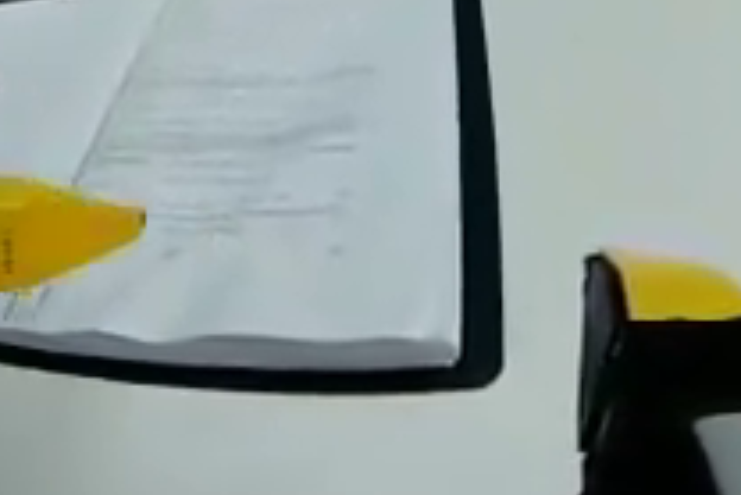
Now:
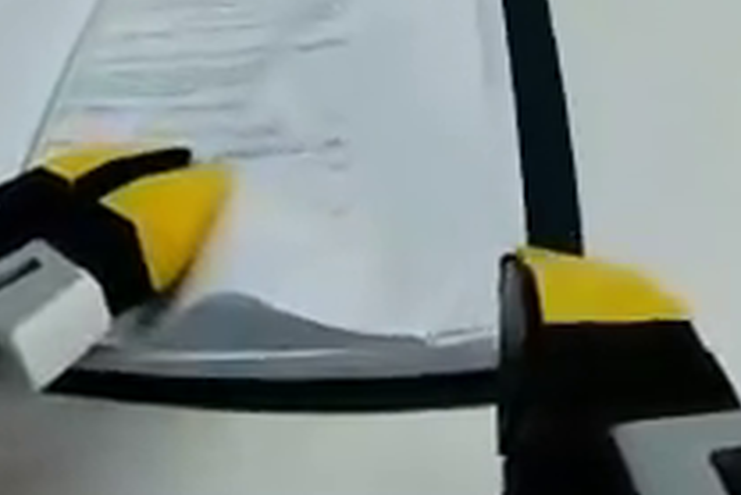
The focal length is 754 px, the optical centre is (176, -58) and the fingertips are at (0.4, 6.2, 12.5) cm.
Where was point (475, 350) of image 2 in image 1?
[430, 354]
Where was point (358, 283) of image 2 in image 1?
[344, 304]
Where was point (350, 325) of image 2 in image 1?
[339, 335]
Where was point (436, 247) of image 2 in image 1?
[410, 283]
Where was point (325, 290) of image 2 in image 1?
[319, 307]
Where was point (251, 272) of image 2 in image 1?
[259, 291]
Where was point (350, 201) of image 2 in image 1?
[337, 247]
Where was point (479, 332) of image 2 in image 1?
[440, 337]
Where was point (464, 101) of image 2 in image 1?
[427, 185]
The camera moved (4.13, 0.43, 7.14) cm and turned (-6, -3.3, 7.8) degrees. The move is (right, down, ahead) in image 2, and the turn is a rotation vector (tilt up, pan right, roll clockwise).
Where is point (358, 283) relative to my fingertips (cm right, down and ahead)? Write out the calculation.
Same point in image 1: (344, 304)
Lens distortion: too large to triangulate
Depth ≈ 17.7 cm
Right of the camera ≈ 4.7 cm
Down from the camera ≈ 8.8 cm
Offset = (right, down, depth) − fingertips = (4.7, 8.8, 17.7) − (0.4, 6.2, 12.5) = (4.3, 2.6, 5.2) cm
Would closing now pinch that exact spot? no
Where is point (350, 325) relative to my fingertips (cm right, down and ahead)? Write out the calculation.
Same point in image 1: (339, 335)
Lens distortion: too large to triangulate
Depth ≈ 16.7 cm
Right of the camera ≈ 4.4 cm
Down from the camera ≈ 9.6 cm
Offset = (right, down, depth) − fingertips = (4.4, 9.6, 16.7) − (0.4, 6.2, 12.5) = (4.0, 3.4, 4.2) cm
Would closing now pinch that exact spot? no
